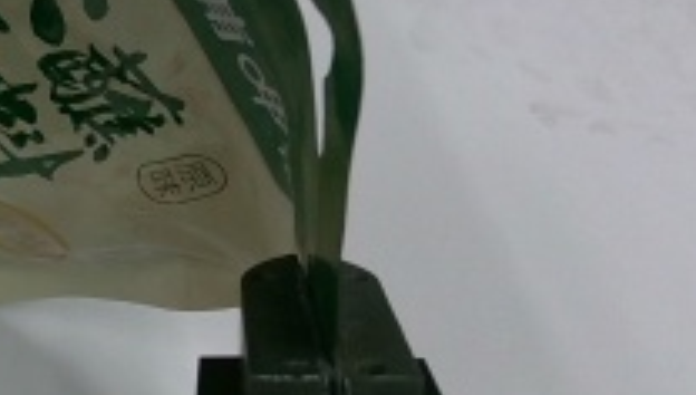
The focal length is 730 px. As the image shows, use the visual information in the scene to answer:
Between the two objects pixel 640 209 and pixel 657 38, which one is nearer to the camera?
pixel 640 209

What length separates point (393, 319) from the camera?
9.6 centimetres

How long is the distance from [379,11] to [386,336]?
0.232m

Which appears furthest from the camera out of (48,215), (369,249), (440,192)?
(440,192)

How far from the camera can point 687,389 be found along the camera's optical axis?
22.8 centimetres

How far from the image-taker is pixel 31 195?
0.152 m

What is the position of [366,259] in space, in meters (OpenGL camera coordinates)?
(0.005, -0.019, -0.228)

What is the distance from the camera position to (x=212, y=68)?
10.7 centimetres

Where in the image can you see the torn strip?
[306,71]

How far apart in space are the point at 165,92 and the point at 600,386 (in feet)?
0.517

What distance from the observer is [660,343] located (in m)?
0.237

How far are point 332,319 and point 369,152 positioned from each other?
167mm

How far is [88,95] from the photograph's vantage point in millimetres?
135

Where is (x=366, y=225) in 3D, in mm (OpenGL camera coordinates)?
(5, -9, -236)

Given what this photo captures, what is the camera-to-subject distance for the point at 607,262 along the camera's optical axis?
0.824 feet

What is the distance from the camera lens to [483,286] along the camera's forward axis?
23.3cm

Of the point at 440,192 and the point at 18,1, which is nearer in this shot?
the point at 18,1

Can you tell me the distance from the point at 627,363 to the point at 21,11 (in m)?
0.194
